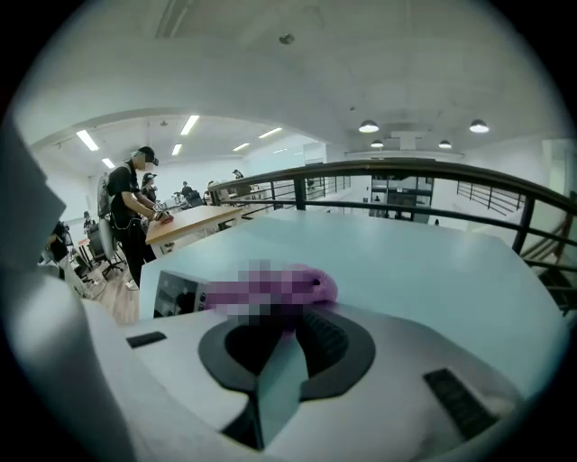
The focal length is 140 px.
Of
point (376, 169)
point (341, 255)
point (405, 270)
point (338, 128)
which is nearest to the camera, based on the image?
point (405, 270)

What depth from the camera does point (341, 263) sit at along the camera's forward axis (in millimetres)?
320

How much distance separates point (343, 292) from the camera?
0.232m

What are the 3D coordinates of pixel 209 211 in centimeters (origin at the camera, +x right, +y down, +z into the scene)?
(-82.7, -17.2, 127.7)

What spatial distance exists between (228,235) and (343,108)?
185.79 inches

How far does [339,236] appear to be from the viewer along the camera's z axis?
0.456 metres

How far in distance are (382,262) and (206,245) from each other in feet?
1.953

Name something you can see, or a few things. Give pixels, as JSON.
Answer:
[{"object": "cloth", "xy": [306, 288]}]

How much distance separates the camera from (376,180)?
259.77 inches

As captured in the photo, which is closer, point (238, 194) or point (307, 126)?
point (238, 194)

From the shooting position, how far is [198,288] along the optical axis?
0.442 ft

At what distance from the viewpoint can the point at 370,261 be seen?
1.003 ft

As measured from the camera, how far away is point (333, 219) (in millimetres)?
633

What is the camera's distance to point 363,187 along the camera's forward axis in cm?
658.9

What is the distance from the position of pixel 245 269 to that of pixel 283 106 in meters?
3.395

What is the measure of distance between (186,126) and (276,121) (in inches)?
98.76

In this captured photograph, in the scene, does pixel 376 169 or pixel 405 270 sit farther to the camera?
pixel 376 169

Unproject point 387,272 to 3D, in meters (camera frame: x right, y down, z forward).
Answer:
(0.217, 0.098, 0.258)
